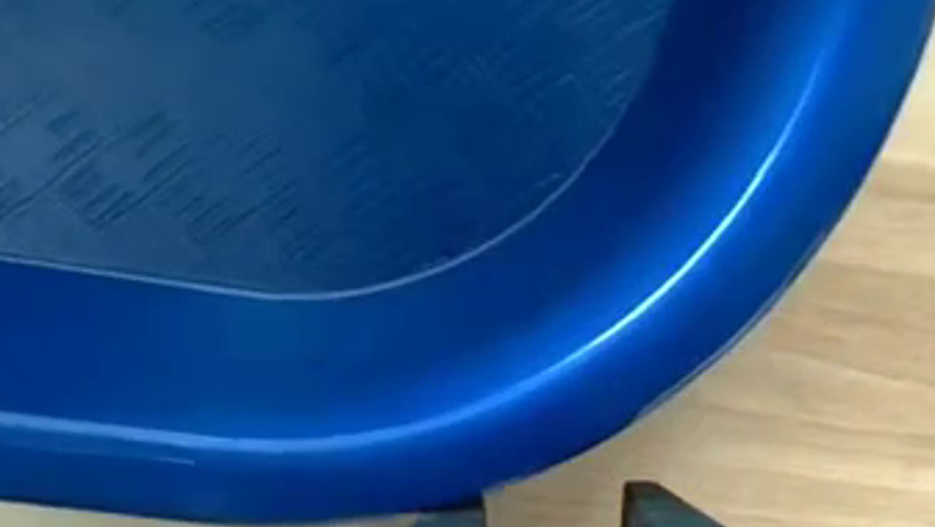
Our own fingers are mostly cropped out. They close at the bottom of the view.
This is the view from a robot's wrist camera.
<question>Shift the hand to face the tray at column 267, row 392: how much over and up or down? Give it in millimetres. A rough figure will do.</question>
<answer>left 33 mm, up 19 mm</answer>
